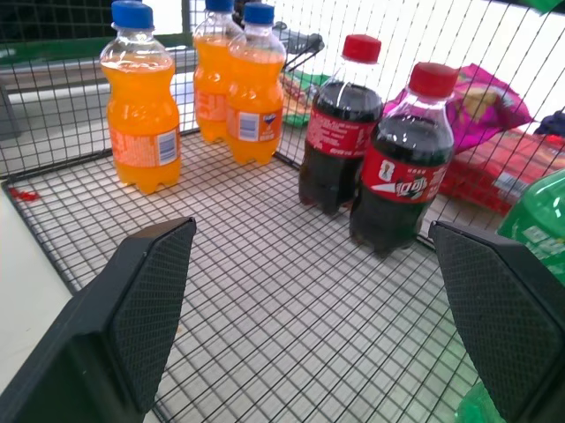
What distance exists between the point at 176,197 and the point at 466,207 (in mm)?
311

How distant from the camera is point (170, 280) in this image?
0.081m

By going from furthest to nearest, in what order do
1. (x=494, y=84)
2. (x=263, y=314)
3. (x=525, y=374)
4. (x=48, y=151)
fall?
(x=494, y=84) → (x=48, y=151) → (x=263, y=314) → (x=525, y=374)

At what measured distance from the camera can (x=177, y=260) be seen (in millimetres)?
86

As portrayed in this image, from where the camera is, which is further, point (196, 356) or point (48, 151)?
point (48, 151)

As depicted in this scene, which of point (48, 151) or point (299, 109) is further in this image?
point (299, 109)

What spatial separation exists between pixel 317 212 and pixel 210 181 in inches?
4.49

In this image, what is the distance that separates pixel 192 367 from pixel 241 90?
26.3cm

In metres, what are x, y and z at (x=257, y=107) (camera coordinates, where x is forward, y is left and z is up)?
(0.358, 0.022, 0.106)

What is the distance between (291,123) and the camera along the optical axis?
0.485 meters

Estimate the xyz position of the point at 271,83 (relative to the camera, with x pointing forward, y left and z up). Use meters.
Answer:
(0.356, 0.008, 0.131)

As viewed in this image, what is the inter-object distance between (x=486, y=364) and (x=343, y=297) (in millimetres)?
187

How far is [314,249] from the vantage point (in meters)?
0.295

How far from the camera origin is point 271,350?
8.61 inches

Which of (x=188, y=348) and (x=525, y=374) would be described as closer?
(x=525, y=374)

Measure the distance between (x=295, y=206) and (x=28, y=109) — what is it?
1.049 feet

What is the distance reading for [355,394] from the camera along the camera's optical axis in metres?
0.203

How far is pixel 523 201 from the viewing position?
0.724 ft

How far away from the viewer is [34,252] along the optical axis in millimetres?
259

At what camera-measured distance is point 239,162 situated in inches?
15.53

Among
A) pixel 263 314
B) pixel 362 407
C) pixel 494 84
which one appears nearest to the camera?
pixel 362 407

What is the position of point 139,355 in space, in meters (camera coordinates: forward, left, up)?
(0.065, 0.026, -0.027)

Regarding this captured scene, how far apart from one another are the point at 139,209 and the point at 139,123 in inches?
2.98
